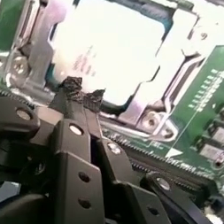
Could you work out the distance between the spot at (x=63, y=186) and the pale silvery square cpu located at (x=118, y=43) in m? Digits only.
0.091
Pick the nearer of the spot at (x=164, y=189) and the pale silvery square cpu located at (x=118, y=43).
spot at (x=164, y=189)
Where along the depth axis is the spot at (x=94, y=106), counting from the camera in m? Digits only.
0.154
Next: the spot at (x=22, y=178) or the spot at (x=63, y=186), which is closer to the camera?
spot at (x=63, y=186)
